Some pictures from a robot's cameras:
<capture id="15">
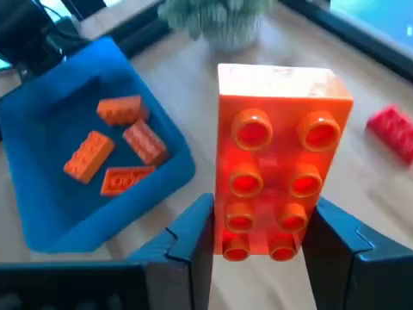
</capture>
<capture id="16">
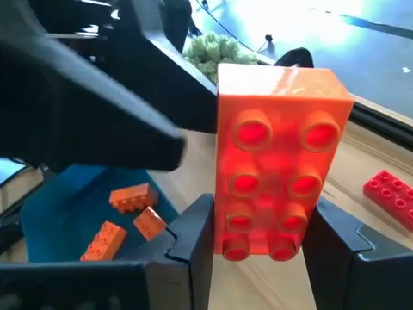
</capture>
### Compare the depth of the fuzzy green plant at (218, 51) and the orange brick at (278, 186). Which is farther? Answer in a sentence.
Between the fuzzy green plant at (218, 51) and the orange brick at (278, 186), the greater distance from the camera belongs to the fuzzy green plant.

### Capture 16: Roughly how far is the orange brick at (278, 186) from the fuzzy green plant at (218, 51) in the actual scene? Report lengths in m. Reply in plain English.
Straight-line distance, the orange brick at (278, 186) to the fuzzy green plant at (218, 51): 0.336 m.

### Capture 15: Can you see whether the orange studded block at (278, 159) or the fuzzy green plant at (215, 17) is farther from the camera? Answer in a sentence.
Of the orange studded block at (278, 159) and the fuzzy green plant at (215, 17), the more remote from the camera is the fuzzy green plant.

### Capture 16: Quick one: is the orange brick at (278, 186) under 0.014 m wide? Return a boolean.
False

